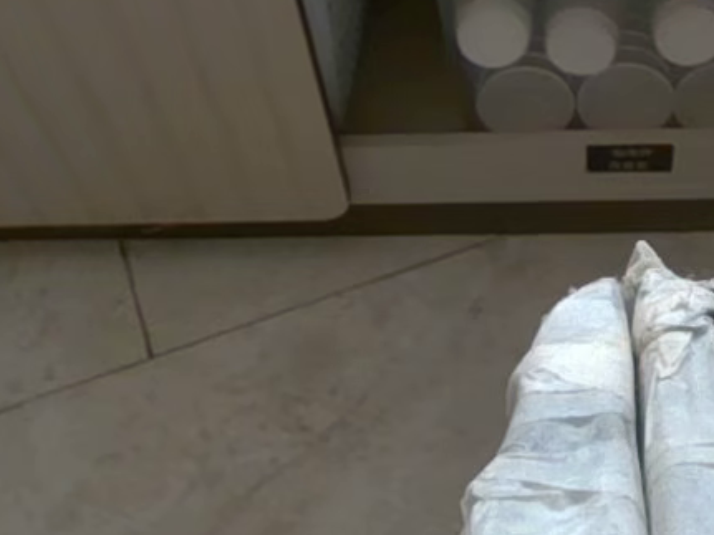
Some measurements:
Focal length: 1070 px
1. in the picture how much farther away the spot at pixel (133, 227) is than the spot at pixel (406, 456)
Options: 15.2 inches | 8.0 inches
8.0 inches
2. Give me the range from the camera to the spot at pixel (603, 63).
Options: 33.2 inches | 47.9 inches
33.2 inches
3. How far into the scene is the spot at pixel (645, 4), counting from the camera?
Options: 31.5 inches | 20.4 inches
31.5 inches
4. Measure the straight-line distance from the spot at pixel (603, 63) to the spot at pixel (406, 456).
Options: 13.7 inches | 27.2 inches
13.7 inches
